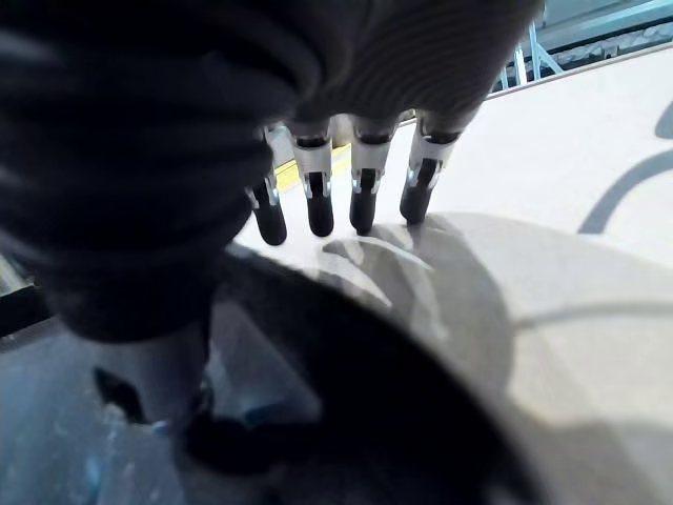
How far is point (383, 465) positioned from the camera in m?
0.068

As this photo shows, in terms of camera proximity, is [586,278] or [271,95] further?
[586,278]

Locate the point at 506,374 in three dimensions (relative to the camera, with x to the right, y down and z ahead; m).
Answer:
(0.041, 0.023, 0.073)

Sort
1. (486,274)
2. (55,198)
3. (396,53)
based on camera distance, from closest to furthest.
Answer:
(55,198) < (396,53) < (486,274)

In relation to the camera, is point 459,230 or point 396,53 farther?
point 459,230

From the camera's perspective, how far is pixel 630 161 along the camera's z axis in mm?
137

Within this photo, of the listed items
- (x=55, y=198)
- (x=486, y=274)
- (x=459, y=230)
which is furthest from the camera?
(x=459, y=230)

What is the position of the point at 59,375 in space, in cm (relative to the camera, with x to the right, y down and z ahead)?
(-12.4, 5.0, 15.7)

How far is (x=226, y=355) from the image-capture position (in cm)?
12.0

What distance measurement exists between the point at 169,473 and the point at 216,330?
5.6 cm

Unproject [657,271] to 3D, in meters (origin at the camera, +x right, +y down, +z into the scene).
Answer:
(0.090, 0.001, 0.088)

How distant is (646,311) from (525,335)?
0.098 feet

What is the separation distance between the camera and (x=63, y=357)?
0.561 feet

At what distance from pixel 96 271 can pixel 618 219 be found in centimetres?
14.8

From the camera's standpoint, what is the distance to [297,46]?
0.202ft

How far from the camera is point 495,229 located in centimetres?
12.0

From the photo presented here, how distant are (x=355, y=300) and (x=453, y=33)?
0.079 m

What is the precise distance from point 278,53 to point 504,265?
85 millimetres

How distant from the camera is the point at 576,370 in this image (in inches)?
2.73

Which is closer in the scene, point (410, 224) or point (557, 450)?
point (557, 450)

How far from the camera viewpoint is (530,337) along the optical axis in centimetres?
7.8

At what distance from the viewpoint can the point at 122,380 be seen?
74mm
